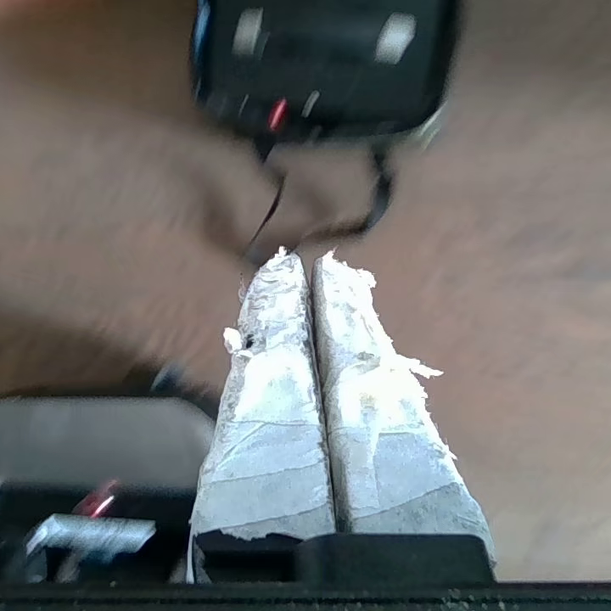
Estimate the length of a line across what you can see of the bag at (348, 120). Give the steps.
Actual size ≈ 25.5 cm
Opposite edges: (215, 120), (440, 120)
Apparent size = 440 - 215 = 225 px
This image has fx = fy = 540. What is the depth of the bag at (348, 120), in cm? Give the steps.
Depth = focal length * actual size / apparent size = 540 * 25.5 / 225 = 61.2 cm
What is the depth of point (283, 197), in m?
0.784
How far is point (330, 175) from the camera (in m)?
0.766
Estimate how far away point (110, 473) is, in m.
0.597
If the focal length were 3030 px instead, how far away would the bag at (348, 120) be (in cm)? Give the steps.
Depth = focal length * actual size / apparent size = 3030 * 25.5 / 225 = 343.4 cm
